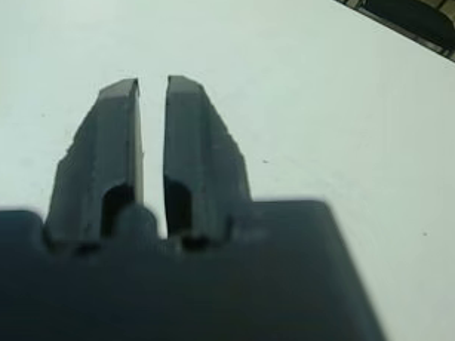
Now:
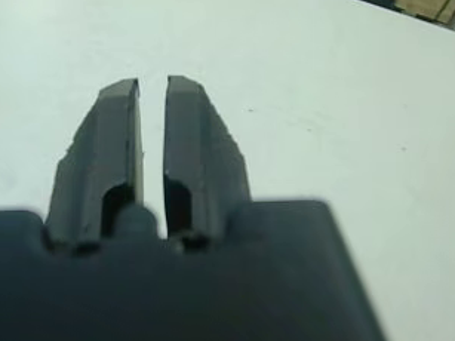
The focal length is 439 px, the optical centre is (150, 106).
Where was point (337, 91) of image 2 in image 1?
[366, 151]
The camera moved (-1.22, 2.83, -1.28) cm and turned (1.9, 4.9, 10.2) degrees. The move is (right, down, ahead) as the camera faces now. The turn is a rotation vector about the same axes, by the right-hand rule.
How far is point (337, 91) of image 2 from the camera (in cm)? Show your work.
In image 1: (366, 151)
Lens distortion: small
Without the rotation = (366, 151) rotated by (-1.9, -4.9, -10.2) degrees = (327, 129)
Disparity in y = 129 - 91 = 38 px
Pixels from centre = 129 - 106 = 23 px
Depth = (focal length · move down - pixels from centre · move ahead) / disparity = (439 · 2.83 - 23 · (-1.28)) / 38 = (1242.37 - (-29.44)) / 38 = 1271.81 / 38 = 33.5 cm
